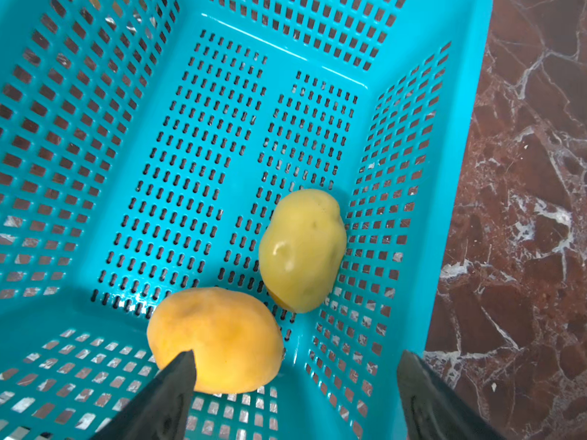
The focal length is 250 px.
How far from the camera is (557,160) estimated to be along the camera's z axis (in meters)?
0.295

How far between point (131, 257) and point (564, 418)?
1.492 ft

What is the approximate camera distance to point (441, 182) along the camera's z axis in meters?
0.145

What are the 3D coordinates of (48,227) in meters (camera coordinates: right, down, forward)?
(-0.168, 0.005, 0.170)

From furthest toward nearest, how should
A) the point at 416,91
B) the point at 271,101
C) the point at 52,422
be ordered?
1. the point at 271,101
2. the point at 416,91
3. the point at 52,422

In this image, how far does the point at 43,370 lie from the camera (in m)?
0.148

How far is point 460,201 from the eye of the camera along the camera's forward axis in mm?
268

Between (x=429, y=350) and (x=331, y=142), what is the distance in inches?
8.51

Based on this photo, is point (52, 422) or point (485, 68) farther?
point (485, 68)

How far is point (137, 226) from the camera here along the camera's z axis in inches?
8.40

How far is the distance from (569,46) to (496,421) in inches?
17.03

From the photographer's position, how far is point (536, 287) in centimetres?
26.9

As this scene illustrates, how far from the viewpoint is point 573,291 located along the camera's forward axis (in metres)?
0.276

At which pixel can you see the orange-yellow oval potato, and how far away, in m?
(217, 338), 0.148 m

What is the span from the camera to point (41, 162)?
0.156m

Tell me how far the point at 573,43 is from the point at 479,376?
409 mm

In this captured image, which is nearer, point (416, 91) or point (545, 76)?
point (416, 91)

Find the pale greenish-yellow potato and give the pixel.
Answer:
[302,250]

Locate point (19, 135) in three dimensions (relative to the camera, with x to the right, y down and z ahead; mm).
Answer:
(-156, -45, 142)
